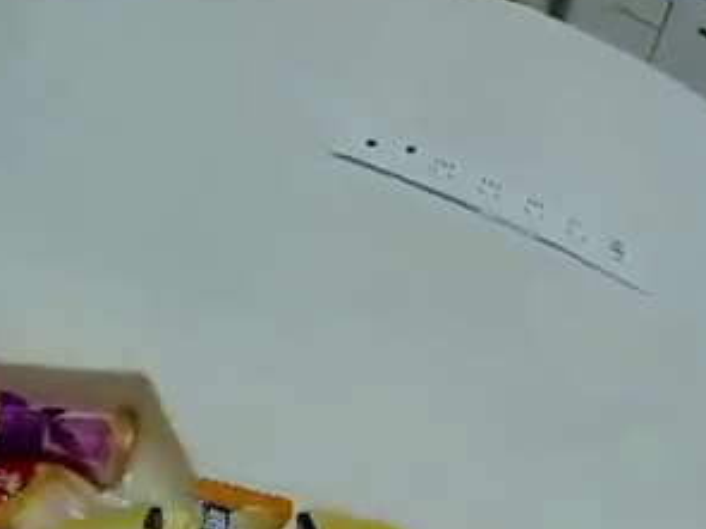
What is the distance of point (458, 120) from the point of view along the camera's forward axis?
0.469 m

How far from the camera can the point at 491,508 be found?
0.793 feet

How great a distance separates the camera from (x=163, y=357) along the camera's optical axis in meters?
0.261

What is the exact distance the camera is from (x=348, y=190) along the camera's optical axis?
1.231 ft

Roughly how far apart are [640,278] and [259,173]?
1.063 feet

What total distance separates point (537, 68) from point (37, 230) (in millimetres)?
600

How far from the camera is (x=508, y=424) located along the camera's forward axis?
0.903 ft

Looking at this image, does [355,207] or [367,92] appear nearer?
[355,207]

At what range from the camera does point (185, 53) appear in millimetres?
481

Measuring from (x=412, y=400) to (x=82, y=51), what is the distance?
1.617 feet

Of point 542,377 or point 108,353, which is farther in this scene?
point 542,377

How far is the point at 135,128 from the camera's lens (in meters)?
0.387

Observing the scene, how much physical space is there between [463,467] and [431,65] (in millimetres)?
437

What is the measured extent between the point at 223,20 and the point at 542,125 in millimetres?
382

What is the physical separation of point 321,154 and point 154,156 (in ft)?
0.435

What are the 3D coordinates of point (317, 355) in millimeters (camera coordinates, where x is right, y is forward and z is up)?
(-19, 281, -51)

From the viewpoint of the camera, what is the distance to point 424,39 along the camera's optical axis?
58.9cm

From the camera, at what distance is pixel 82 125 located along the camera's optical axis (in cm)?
38.1

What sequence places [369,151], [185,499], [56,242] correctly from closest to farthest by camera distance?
1. [185,499]
2. [56,242]
3. [369,151]

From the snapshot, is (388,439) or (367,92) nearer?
(388,439)

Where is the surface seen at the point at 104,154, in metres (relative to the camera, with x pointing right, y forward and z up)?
(-0.194, 0.360, 0.090)

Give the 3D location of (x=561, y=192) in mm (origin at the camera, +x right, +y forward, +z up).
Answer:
(191, 428, 64)

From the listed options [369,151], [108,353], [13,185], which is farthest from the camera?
[369,151]
